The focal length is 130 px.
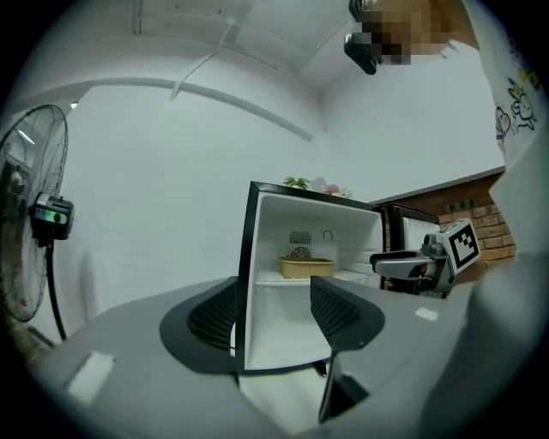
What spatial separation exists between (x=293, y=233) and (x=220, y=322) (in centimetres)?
43.2

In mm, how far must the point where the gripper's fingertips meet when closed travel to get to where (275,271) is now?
349

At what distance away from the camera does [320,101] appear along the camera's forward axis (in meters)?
1.340

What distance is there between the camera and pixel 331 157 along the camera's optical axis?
1.084 meters

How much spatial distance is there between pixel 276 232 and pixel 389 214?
37.6 centimetres

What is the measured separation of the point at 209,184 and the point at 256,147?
0.415 meters

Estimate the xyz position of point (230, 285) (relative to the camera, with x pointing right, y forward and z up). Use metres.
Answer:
(-0.032, 0.082, -0.048)

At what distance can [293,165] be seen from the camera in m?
0.968

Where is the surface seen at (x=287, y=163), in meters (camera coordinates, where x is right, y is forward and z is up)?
(0.092, 0.939, 0.409)

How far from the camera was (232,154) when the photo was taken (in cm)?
73.3

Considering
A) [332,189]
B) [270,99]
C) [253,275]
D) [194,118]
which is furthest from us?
[270,99]

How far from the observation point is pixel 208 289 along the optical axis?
0.228 ft

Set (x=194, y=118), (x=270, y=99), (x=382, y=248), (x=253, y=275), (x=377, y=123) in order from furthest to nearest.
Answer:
(x=270, y=99) > (x=377, y=123) > (x=194, y=118) > (x=382, y=248) > (x=253, y=275)

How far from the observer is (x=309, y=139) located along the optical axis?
1.130 metres

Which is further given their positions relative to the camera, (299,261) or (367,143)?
(367,143)

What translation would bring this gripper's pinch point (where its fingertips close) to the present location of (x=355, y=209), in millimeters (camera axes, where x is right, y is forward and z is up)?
(209, 210, 74)

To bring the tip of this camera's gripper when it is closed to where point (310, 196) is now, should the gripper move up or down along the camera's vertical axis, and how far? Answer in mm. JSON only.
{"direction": "up", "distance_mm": 101}

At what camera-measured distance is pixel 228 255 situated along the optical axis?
0.633 m

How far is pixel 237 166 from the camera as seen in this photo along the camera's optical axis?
73.6 cm

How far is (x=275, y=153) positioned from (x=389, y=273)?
945 mm

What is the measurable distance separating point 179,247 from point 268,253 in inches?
17.45

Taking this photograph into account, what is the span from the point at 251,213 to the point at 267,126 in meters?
0.965

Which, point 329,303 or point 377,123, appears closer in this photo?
point 329,303

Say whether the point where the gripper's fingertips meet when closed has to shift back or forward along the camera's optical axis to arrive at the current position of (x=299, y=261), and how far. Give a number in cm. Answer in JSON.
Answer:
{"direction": "forward", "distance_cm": 22.8}

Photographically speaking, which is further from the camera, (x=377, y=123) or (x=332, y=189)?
(x=377, y=123)

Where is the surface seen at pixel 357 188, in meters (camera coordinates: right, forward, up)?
(0.605, 0.858, 0.215)

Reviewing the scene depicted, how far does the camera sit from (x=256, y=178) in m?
0.786
